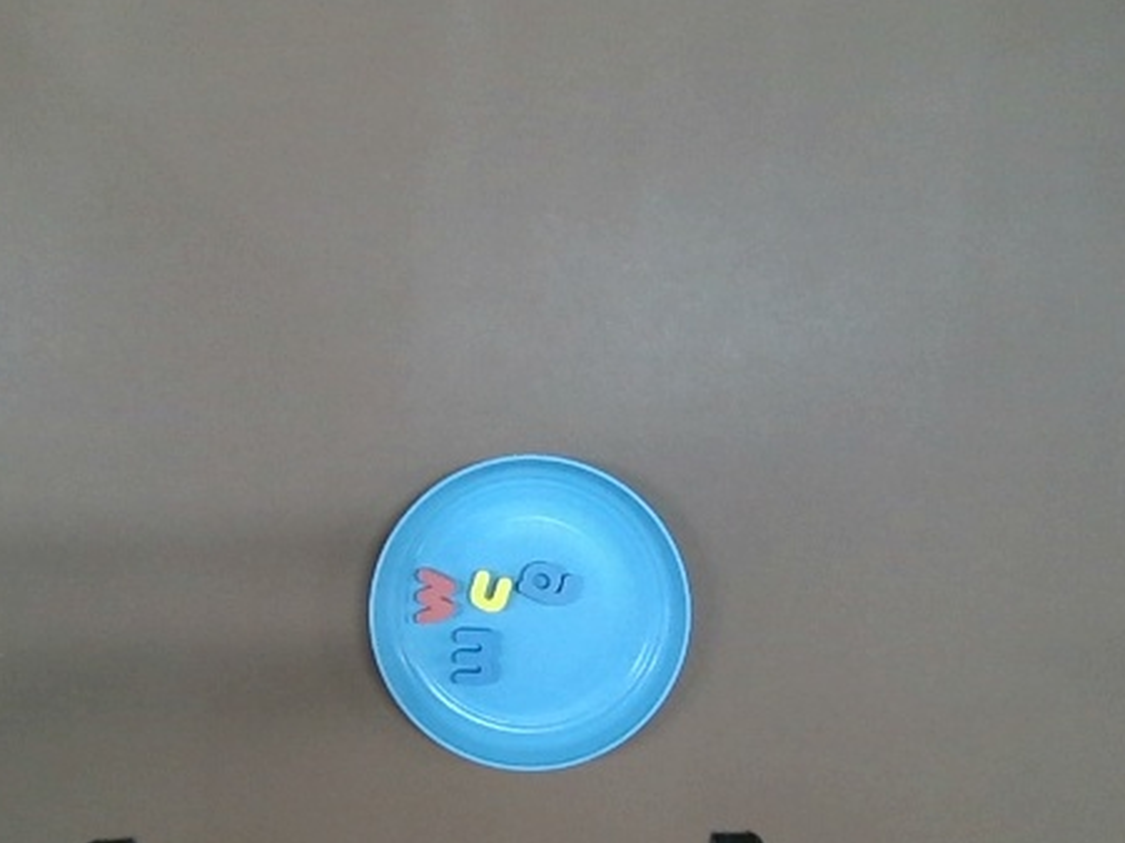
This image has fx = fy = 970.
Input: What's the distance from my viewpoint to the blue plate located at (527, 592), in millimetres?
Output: It's about 611 millimetres away.
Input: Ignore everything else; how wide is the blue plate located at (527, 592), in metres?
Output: Probably around 0.198 metres.
